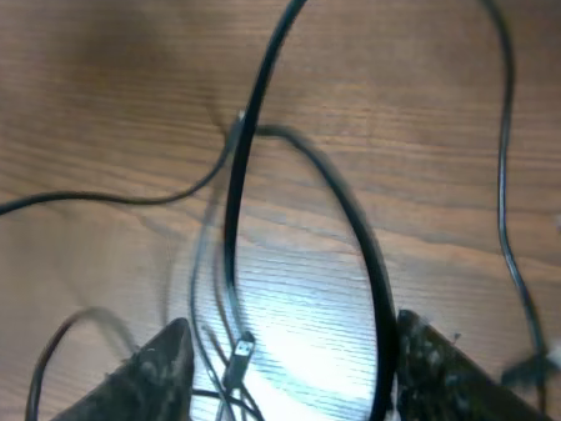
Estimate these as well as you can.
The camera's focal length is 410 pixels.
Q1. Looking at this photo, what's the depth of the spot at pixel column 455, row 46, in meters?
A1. I'd estimate 0.275 meters.

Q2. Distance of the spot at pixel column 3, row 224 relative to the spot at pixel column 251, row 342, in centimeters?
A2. I get 25.8 centimeters.

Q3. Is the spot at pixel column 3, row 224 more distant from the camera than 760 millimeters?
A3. No

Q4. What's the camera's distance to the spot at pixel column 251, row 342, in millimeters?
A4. Approximately 324 millimeters.

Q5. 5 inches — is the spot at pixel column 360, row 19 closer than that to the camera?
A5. No

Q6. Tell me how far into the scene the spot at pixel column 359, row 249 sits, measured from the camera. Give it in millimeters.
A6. It's about 299 millimeters away.

